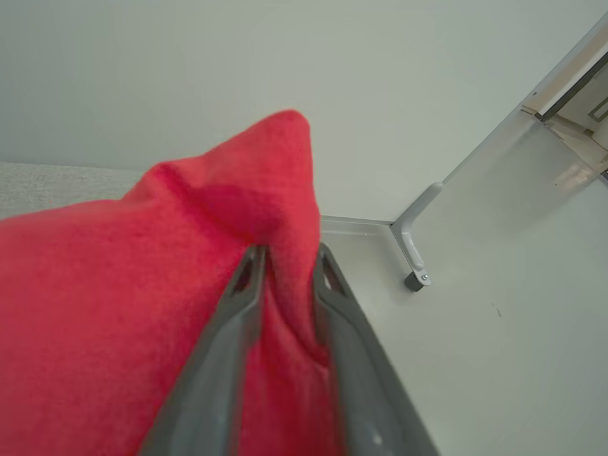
Q: I want the one farther from the camera, the spot at pixel (112, 113) or the spot at pixel (533, 25).
A: The spot at pixel (533, 25)
Q: I want the one farther from the camera, the spot at pixel (453, 31) or the spot at pixel (88, 113).
A: The spot at pixel (453, 31)
Q: Looking at this photo, what's the depth of the spot at pixel (334, 61) in centimeters? Round it.
A: 52 cm
Q: i need the depth for the spot at pixel (243, 103)
(Unit: centimeters) Round it.
A: 52 cm
Q: What is the distance between the camera and the spot at pixel (205, 121) in centimeters? Round it.
A: 52 cm
Q: Q: distance between the spot at pixel (533, 25) and the spot at pixel (243, 103) in centimeters? Round it.
A: 56 cm
